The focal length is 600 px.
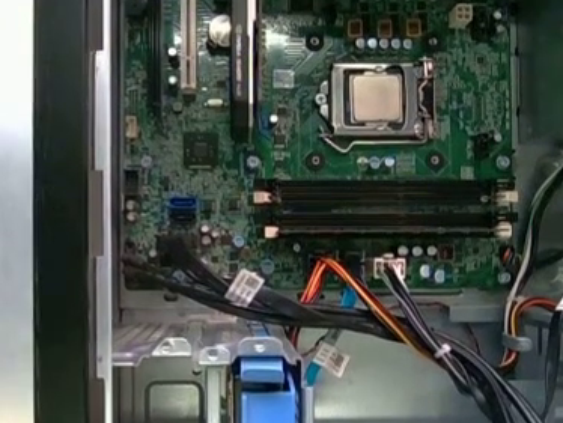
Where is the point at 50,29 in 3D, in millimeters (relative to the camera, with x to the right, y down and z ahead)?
(-83, -65, 212)

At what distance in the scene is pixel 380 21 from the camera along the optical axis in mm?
385

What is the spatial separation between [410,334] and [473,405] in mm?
113

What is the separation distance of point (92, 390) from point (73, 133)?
9.3 cm

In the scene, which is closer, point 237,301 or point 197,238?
point 237,301

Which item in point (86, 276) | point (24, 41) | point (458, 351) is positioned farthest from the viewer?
point (24, 41)

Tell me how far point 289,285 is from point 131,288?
0.10 meters

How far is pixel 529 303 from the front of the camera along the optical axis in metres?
0.36

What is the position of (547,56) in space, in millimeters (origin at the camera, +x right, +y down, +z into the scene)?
(157, -91, 371)

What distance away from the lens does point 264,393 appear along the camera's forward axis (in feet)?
0.74

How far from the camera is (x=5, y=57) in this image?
1.256 ft

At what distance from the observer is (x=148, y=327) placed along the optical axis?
13.05 inches

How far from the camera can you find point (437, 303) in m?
0.39

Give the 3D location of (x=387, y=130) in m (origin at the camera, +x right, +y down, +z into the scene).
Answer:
(0.065, -0.050, 0.380)

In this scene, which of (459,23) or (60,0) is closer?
(60,0)

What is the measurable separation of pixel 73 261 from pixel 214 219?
167mm

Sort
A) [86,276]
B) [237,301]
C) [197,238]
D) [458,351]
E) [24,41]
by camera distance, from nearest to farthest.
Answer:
[86,276] < [237,301] < [458,351] < [197,238] < [24,41]

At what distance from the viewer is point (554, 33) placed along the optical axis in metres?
0.36

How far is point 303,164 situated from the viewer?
0.38 metres

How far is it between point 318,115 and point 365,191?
5.7 cm

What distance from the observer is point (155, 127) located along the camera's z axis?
1.214 ft

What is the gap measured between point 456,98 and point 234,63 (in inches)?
6.19

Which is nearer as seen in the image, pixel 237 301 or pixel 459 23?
pixel 237 301
